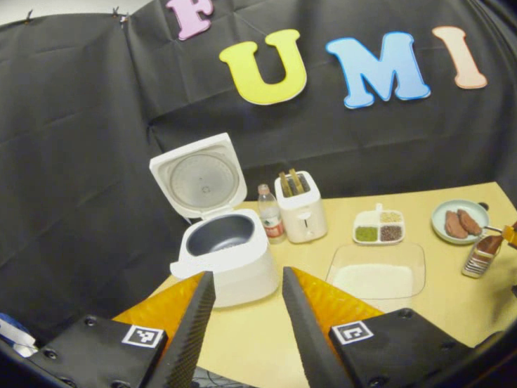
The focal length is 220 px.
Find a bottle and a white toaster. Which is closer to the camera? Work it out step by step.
Bottle: at (271, 214), depth ≈ 74.3 cm
White toaster: at (300, 208), depth ≈ 67.5 cm
Depths: 67.5 < 74.3
Closer: white toaster
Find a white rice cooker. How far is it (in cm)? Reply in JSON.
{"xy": [230, 260], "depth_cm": 48.0}
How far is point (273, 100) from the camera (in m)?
0.92
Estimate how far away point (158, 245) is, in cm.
112.4
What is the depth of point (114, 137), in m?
1.01
